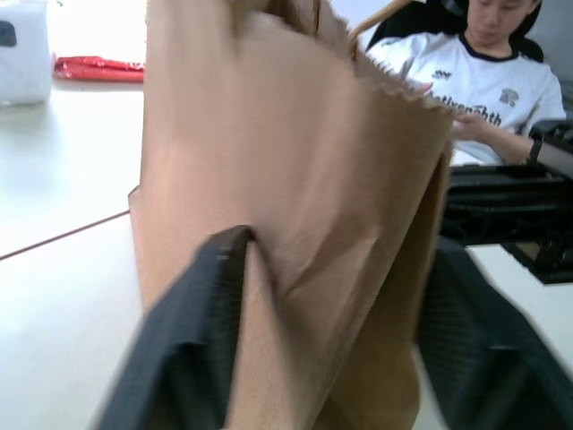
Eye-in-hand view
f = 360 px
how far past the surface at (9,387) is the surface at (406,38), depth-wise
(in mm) Close to 849 millimetres.
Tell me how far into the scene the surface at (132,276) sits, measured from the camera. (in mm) 206 millimetres from the camera.
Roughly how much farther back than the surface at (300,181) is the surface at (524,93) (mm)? It's 818 millimetres farther away.
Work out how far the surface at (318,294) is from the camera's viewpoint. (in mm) Close to 78 millimetres.
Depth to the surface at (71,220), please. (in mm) The depth is 228 millimetres.
